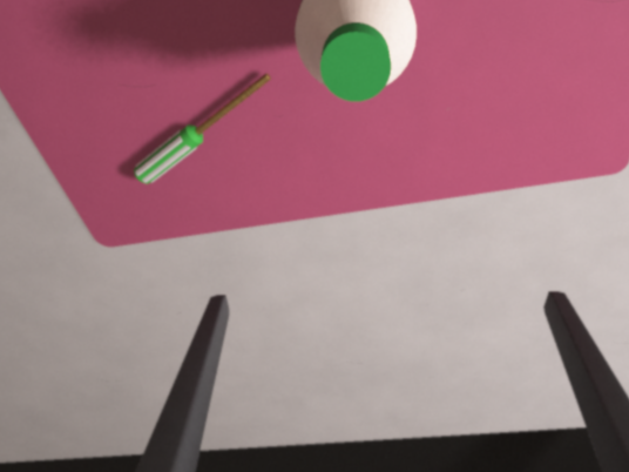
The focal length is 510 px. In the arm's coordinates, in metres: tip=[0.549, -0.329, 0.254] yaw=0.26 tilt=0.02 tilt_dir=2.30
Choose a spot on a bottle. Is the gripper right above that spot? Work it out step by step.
Bottle: pixel (356, 22)
Spot straight below the gripper: (369, 40)
Gap right in the image ≈ -0.009 m
Gap up in the image ≈ 0.047 m
Image right, in the arm's axes = (cos(yaw), sin(yaw)) = (cos(0.26), sin(0.26)) = (0.966, 0.257)
Image up, in the arm's axes = (-sin(yaw), cos(yaw)) = (-0.257, 0.966)
Move = gap right × image right + gap up × image up = -0.009 × (0.966, 0.257) + 0.047 × (-0.257, 0.966) = (-0.021, 0.043) m
Goal = tip + move = (0.549, -0.329) + (-0.021, 0.043) = (0.528, -0.286) m
Length of the move = √((-0.021)² + 0.043²) = 0.048 m
Lined up (within 0.02 m)? 0.048 ≥ 0.02, so no
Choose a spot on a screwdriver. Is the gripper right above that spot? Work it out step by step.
Screwdriver: pixel (187, 140)
Spot straight below the gripper: (369, 40)
Gap right in the image ≈ -0.132 m
Gap up in the image ≈ -0.064 m
Image right, in the arm's axes = (cos(yaw), sin(yaw)) = (cos(0.26), sin(0.26)) = (0.966, 0.257)
Image up, in the arm's axes = (-sin(yaw), cos(yaw)) = (-0.257, 0.966)
Move = gap right × image right + gap up × image up = -0.132 × (0.966, 0.257) + (-0.064) × (-0.257, 0.966) = (-0.111, -0.096) m
Goal = tip + move = (0.549, -0.329) + (-0.111, -0.096) = (0.438, -0.425) m
Length of the move = √((-0.111)² + (-0.096)²) = 0.147 m
Lined up (within 0.02 m)? 0.147 ≥ 0.02, so no
